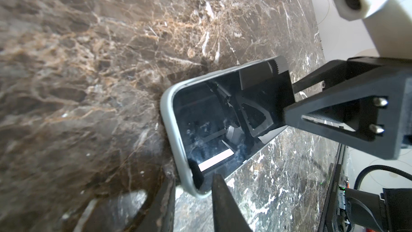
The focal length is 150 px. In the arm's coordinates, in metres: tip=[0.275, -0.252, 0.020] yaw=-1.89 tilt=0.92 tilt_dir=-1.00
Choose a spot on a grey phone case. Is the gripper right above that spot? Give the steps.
Grey phone case: at (172, 131)
Where the gripper would land: (188, 184)
Gap right in the picture ≈ -0.012 m
Gap up in the picture ≈ 0.031 m
Picture right, in the arm's axes = (cos(yaw), sin(yaw)) = (cos(-1.89), sin(-1.89)) = (-0.314, -0.949)
Picture up, in the arm's axes = (-sin(yaw), cos(yaw)) = (0.949, -0.314)
Move = gap right × picture right + gap up × picture up = -0.012 × (-0.314, -0.949) + 0.031 × (0.949, -0.314) = (0.033, 0.002) m
Target = tip + move = (0.275, -0.252) + (0.033, 0.002) = (0.308, -0.250) m
Distance to move = √(0.033² + 0.002²) = 0.033 m
Lined up (within 0.02 m)? 0.033 ≥ 0.02, so no
